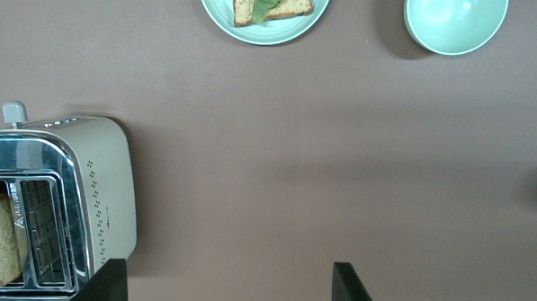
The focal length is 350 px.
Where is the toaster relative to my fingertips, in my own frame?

Left: 21 centimeters / up: 2 centimeters / forward: 24 centimeters.

